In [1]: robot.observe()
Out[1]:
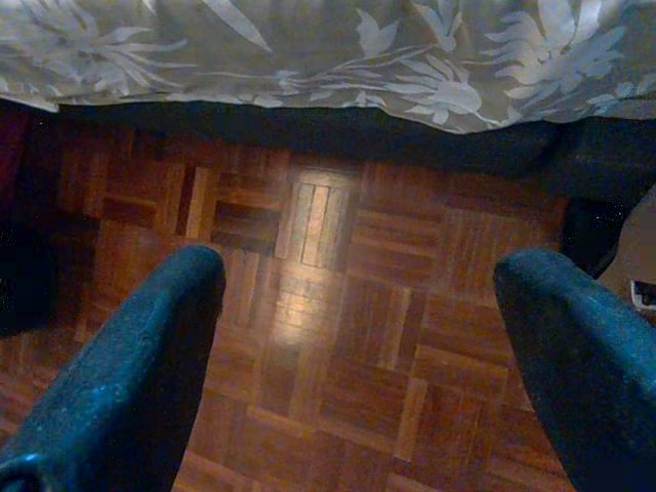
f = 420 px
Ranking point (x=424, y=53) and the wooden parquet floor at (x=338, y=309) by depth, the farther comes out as the wooden parquet floor at (x=338, y=309).
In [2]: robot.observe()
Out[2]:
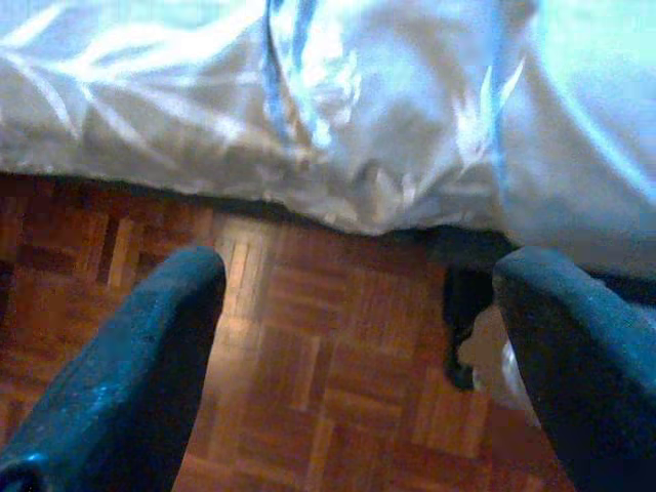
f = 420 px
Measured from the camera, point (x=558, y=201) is twenty centimetres away.
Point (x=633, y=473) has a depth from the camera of six centimetres.
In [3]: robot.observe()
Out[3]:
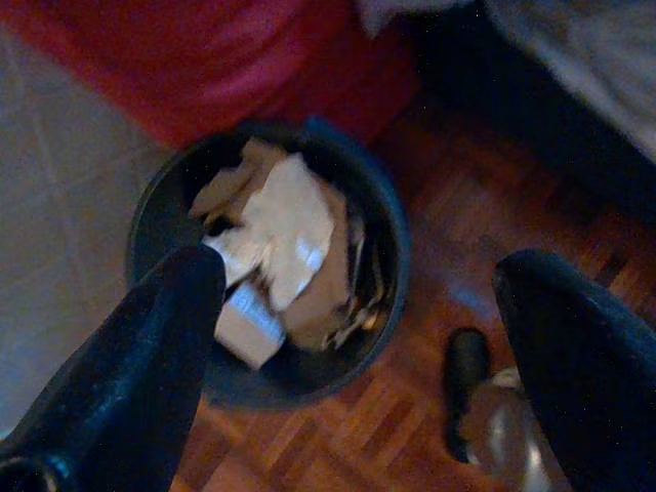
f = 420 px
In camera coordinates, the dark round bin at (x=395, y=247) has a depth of thirty-nine centimetres.
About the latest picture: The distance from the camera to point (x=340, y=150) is thirty-seven centimetres.
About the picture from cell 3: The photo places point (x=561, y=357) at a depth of eight centimetres.
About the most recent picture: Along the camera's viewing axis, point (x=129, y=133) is thirty-seven centimetres out.
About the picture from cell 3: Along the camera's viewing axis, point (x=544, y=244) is sixty centimetres out.
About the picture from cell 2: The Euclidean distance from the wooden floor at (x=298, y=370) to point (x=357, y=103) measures fifty-six centimetres.
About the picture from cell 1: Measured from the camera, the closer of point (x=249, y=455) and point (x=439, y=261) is point (x=439, y=261).
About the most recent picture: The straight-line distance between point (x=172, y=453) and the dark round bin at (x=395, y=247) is thirty-three centimetres.
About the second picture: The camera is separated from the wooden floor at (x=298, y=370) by sixty-eight centimetres.
